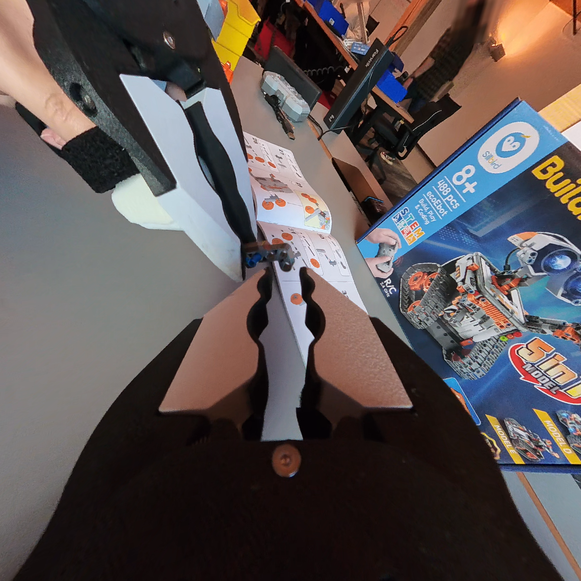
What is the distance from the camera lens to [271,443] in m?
0.053

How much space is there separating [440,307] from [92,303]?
1.108 ft

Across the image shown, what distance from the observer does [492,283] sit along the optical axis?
255 millimetres

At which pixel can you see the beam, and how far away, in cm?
(276, 251), 14.4 cm

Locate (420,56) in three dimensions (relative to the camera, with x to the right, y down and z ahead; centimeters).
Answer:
(253.0, -457.3, 475.6)

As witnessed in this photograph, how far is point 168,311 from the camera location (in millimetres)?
177

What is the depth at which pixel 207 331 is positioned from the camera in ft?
0.291

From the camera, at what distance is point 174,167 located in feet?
0.348

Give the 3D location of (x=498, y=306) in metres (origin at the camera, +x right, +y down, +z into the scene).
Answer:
(0.215, 0.017, 0.252)

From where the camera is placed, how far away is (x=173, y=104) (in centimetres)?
10.9

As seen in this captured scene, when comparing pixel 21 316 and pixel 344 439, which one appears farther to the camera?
pixel 21 316

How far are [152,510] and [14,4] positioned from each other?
17.4cm

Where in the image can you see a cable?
[280,115]

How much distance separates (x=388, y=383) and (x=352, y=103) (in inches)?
27.60

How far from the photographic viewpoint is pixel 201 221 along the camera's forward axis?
0.120m

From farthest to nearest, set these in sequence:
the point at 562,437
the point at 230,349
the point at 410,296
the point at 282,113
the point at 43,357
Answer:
the point at 282,113
the point at 410,296
the point at 562,437
the point at 43,357
the point at 230,349

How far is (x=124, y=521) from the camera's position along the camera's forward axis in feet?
0.139

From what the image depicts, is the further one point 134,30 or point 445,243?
point 445,243

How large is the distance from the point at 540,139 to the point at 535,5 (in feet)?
27.478
